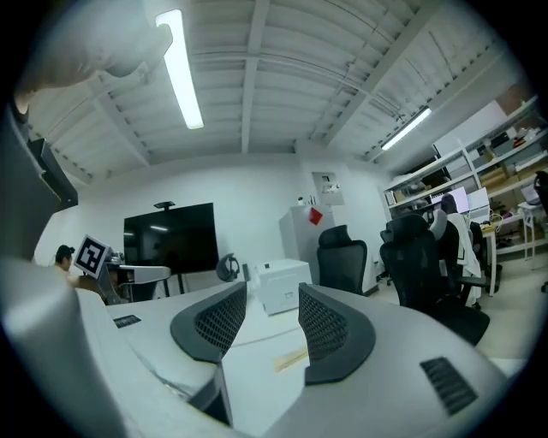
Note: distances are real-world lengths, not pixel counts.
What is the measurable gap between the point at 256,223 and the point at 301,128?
216.6cm

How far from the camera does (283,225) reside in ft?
6.091

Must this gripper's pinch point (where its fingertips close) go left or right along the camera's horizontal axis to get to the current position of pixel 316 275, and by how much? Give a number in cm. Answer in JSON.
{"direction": "right", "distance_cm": 55.2}

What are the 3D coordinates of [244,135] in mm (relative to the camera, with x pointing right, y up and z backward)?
(-429, 1488, -2004)

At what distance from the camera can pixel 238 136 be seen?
226.3 centimetres

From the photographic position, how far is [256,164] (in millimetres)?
2413

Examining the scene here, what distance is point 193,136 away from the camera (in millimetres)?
1984

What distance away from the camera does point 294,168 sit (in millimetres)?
2533

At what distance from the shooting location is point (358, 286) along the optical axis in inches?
34.65

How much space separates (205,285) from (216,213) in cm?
114.9

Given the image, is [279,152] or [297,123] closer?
[297,123]

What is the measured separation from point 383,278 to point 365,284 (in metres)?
1.042

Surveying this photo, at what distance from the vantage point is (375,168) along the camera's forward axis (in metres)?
3.348

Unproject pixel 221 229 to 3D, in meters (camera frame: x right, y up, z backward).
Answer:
(-0.759, -0.146, -1.986)

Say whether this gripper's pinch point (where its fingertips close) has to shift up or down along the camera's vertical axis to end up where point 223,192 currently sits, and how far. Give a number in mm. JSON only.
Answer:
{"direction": "up", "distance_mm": 535}

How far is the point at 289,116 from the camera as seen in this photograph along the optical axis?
78.74 inches

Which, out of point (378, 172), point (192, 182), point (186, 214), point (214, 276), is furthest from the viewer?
point (378, 172)

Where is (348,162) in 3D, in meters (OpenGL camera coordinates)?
(2.196, 1.611, -3.050)

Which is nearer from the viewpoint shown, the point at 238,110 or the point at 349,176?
the point at 238,110

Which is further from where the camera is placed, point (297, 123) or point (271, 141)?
point (271, 141)

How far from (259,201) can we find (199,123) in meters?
1.473

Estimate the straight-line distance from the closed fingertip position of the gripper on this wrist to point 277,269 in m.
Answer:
0.765

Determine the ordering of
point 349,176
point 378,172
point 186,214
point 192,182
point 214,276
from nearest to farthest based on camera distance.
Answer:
point 186,214, point 214,276, point 192,182, point 349,176, point 378,172

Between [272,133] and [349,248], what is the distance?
8.233 ft

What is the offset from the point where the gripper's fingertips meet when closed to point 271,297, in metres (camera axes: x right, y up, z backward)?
(0.025, -0.435, -0.645)

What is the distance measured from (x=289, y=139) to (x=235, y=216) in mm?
2068

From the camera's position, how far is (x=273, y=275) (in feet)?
2.555
